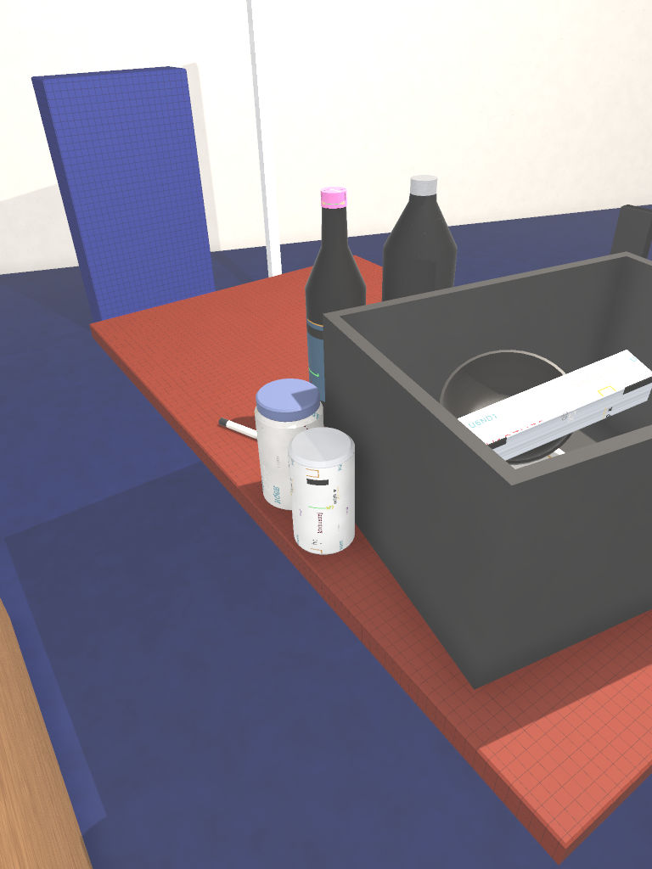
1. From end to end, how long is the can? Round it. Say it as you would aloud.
Thirteen centimetres.
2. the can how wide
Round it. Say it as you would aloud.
Six centimetres.
